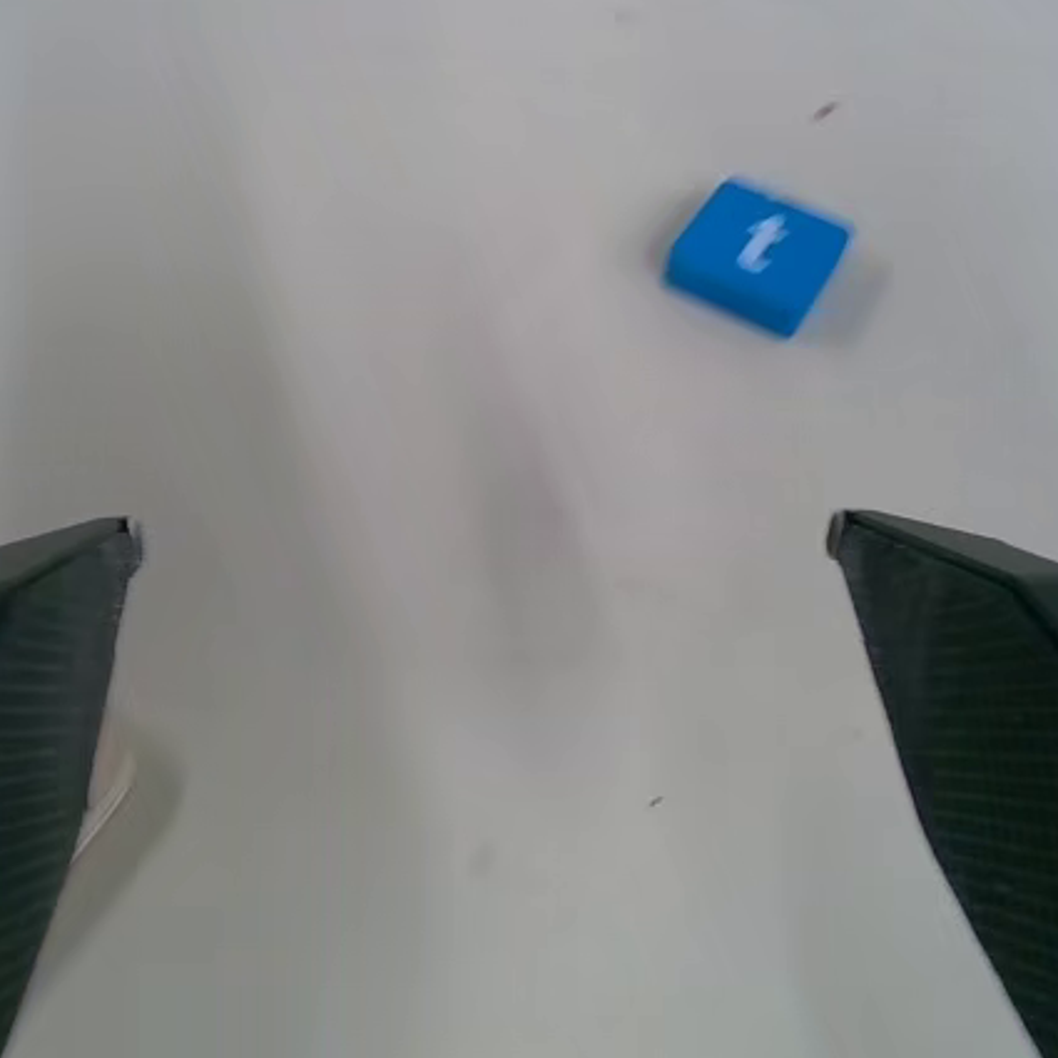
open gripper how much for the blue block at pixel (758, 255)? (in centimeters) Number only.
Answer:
3.0
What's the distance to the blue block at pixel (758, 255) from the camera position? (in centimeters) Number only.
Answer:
20.3
